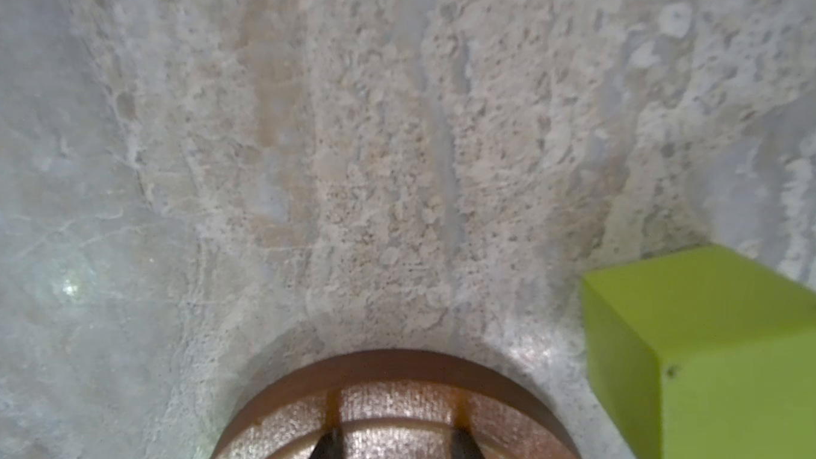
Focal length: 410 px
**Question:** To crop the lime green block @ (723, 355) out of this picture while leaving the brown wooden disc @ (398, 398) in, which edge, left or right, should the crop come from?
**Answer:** right

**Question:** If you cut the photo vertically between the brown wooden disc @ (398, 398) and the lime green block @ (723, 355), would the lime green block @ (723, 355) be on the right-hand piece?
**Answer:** yes

